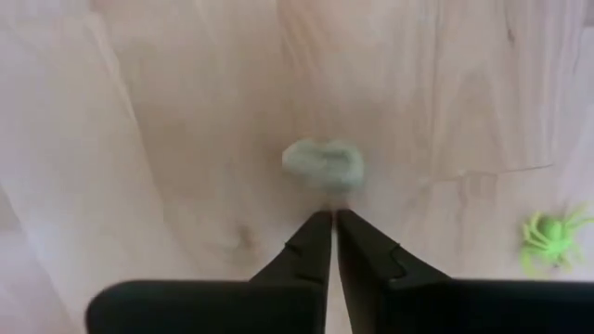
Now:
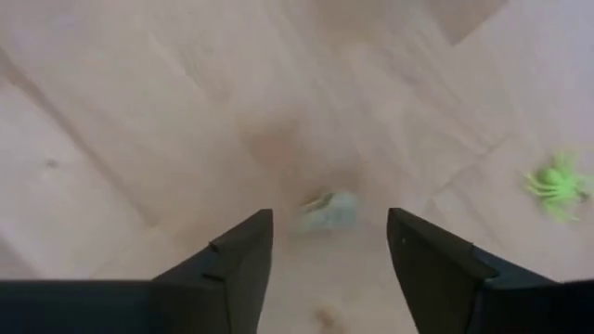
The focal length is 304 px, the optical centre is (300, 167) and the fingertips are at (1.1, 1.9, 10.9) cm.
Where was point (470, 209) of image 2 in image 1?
[458, 216]
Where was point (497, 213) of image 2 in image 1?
[477, 234]
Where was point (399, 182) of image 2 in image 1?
[413, 150]
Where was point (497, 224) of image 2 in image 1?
[471, 244]
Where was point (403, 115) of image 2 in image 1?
[471, 73]
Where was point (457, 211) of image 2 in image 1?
[445, 211]
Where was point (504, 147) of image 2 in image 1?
[536, 174]
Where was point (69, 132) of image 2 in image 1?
out of view
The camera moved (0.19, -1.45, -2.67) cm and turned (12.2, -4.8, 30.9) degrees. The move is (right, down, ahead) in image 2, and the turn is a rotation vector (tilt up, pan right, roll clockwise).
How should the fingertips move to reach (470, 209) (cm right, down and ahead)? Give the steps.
In image 1: (458, 216)
Lens distortion: small
With the camera's turn undone = (458, 216) rotated by (-12.2, 4.8, -30.9) degrees = (517, 182)
Disparity in x = 517 - 470 = 47 px
Pixels from centre = 517 - 300 = 217 px
Depth = (focal length * move right - pixels from centre * move ahead) / disparity = (304 * 0.19 - 217 * (-2.67)) / 47 = (57.76 - (-579.39)) / 47 = 637.15 / 47 = 13.6 cm
Right of the camera = (x - centre x) * depth / focal length = (470 - 300) * 13.6 / 304 = 7.6 cm
Down from the camera = (y - centre y) * depth / focal length = (209 - 167) * 13.6 / 304 = 1.9 cm
From the fingertips = (right, down, depth) - fingertips = (7.6, 1.9, 13.6) - (1.1, 1.9, 10.9) = (6.5, 0.0, 2.7) cm
Between the fingers? no
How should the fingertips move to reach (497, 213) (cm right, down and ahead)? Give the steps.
In image 1: (477, 234)
Lens distortion: small
With the camera's turn undone = (477, 234) rotated by (-12.2, 4.8, -30.9) degrees = (548, 188)
Disparity in x = 548 - 497 = 51 px
Pixels from centre = 548 - 300 = 248 px
Depth = (focal length * move right - pixels from centre * move ahead) / disparity = (304 * 0.19 - 248 * (-2.67)) / 51 = (57.76 - (-662.16)) / 51 = 719.92 / 51 = 14.1 cm
Right of the camera = (x - centre x) * depth / focal length = (497 - 300) * 14.1 / 304 = 9.1 cm
Down from the camera = (y - centre y) * depth / focal length = (213 - 167) * 14.1 / 304 = 2.1 cm
From the fingertips = (right, down, depth) - fingertips = (9.1, 2.1, 14.1) - (1.1, 1.9, 10.9) = (8.0, 0.2, 3.2) cm
Between the fingers? no
